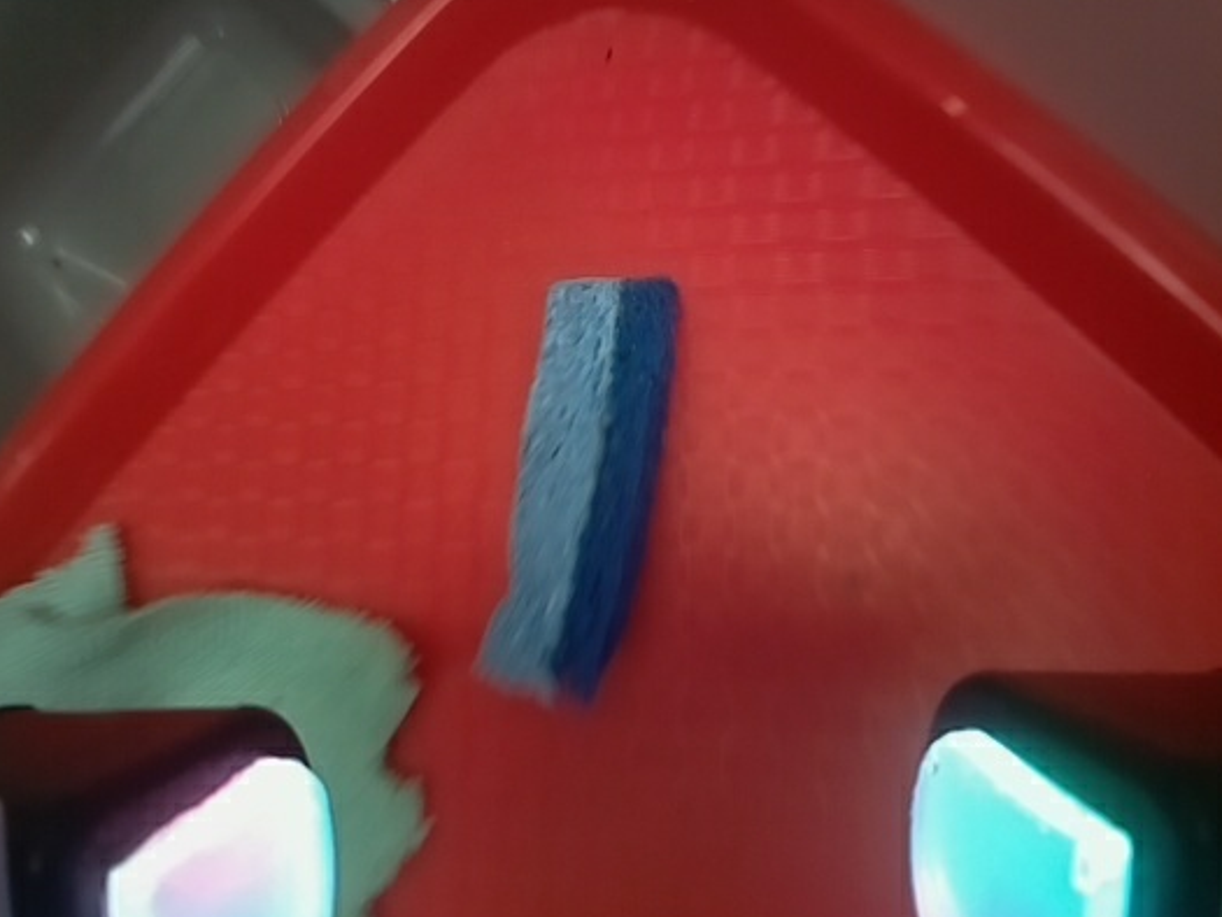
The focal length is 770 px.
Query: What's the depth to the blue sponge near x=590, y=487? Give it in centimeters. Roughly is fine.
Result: 16 centimeters
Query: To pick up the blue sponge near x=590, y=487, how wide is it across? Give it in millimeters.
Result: 30 millimeters
